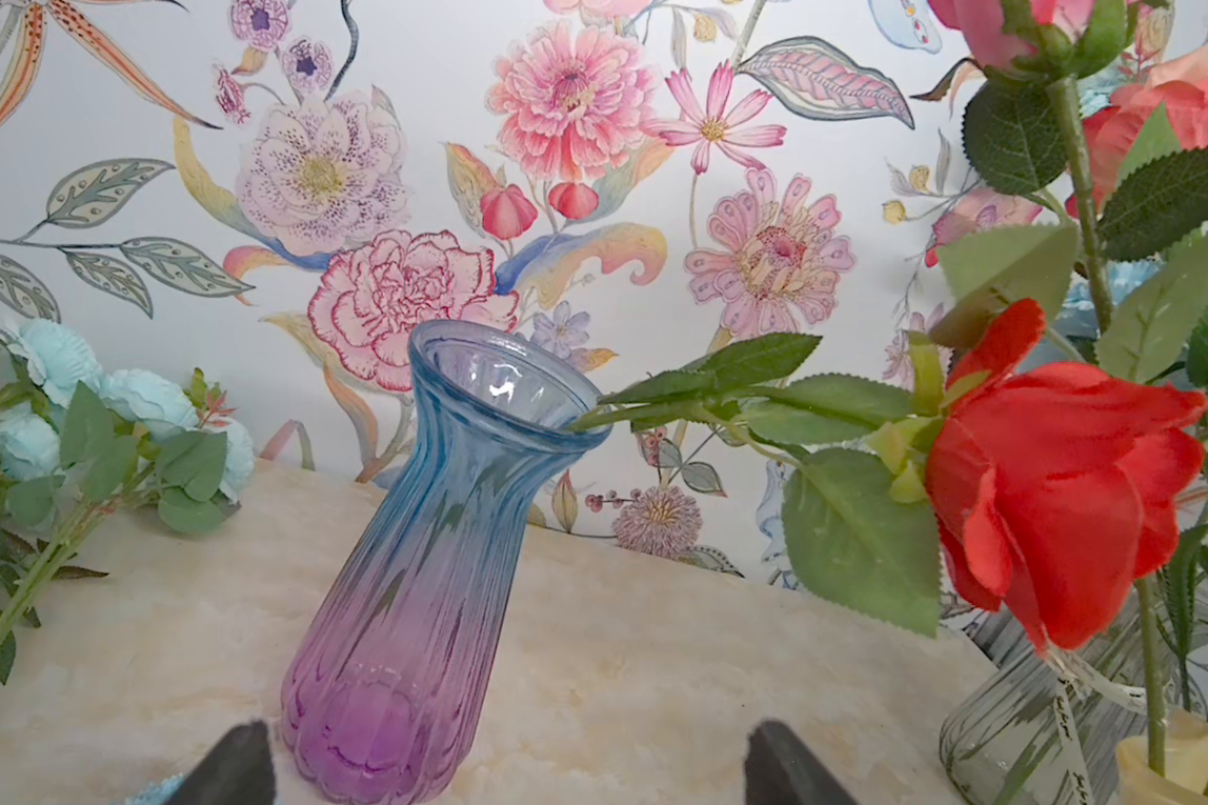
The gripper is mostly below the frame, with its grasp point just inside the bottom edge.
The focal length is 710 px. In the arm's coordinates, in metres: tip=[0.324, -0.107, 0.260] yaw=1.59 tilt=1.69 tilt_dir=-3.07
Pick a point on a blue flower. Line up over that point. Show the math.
Blue flower: at (54, 351)
Going straight down, the gripper lands: below the image
Error right in the image ≈ -0.229 m
Error up in the image ≈ 0.320 m
Image right, in the arm's axes = (cos(yaw), sin(yaw)) = (cos(1.59), sin(1.59)) = (-0.019, 1.000)
Image up, in the arm's axes = (-sin(yaw), cos(yaw)) = (-1.000, -0.019)
Move = error right × image right + error up × image up = -0.229 × (-0.019, 1.000) + 0.320 × (-1.000, -0.019) = (-0.316, -0.235) m
New position = tip + move = (0.324, -0.107) + (-0.316, -0.235) = (0.008, -0.342) m
Distance to move = √((-0.316)² + (-0.235)²) = 0.394 m
Lined up before moving (within 0.02 m)? 0.394 ≥ 0.02, so no
